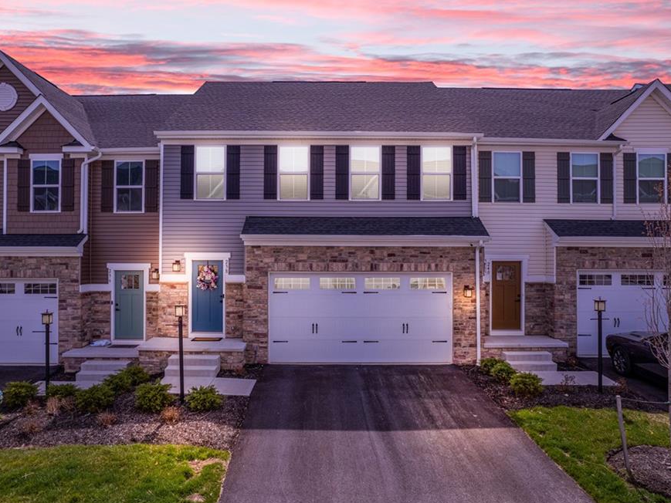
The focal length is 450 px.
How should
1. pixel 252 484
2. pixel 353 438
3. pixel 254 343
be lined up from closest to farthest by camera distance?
1. pixel 252 484
2. pixel 353 438
3. pixel 254 343

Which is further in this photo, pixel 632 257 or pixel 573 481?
pixel 632 257

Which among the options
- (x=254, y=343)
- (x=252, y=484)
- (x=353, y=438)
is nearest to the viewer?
(x=252, y=484)

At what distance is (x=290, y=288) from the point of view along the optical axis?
13541mm

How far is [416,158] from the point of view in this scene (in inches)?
580

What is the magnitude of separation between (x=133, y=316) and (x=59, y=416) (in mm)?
5365

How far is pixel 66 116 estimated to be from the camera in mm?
14460

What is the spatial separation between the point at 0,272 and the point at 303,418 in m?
10.9

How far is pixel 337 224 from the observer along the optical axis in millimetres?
14047

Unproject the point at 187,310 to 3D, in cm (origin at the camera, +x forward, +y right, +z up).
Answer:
(1422, -475, -189)

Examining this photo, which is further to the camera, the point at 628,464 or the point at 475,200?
the point at 475,200

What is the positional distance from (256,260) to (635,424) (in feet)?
32.6

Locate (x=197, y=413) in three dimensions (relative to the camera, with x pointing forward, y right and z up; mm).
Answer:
(9635, -2998, -3518)

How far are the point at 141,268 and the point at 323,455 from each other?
9499 millimetres

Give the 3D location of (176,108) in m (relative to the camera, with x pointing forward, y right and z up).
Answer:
(17.49, -6.28, 5.65)

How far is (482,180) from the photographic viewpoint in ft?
50.2

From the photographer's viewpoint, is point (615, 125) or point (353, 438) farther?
point (615, 125)

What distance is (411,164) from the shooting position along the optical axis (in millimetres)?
14723

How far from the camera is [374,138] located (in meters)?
14.6

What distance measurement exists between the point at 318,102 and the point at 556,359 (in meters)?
11.8

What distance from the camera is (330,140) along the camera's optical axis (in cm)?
1456

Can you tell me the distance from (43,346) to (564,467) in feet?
47.3

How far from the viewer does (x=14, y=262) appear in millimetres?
13635
